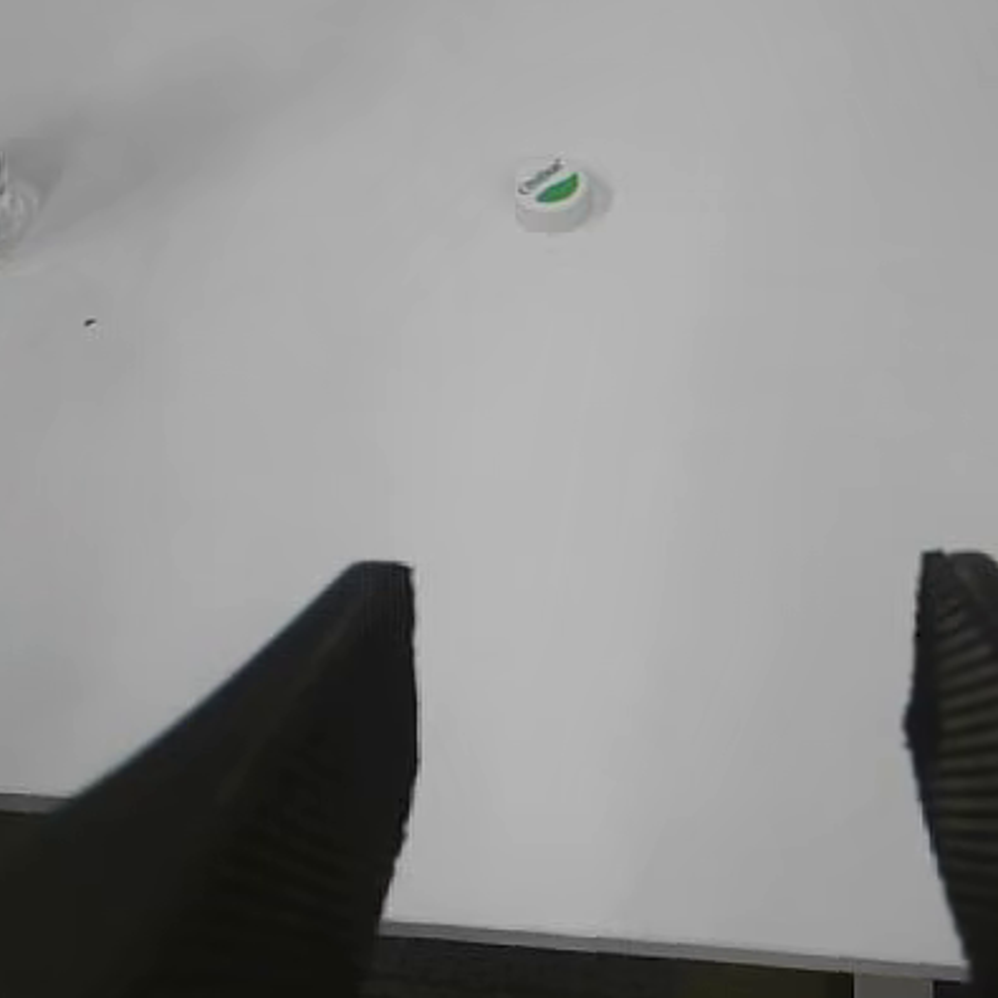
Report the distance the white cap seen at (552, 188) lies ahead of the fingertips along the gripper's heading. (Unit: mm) Around 370 mm forward.
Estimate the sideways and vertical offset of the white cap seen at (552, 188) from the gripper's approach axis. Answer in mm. Go 39 mm left and 55 mm down.
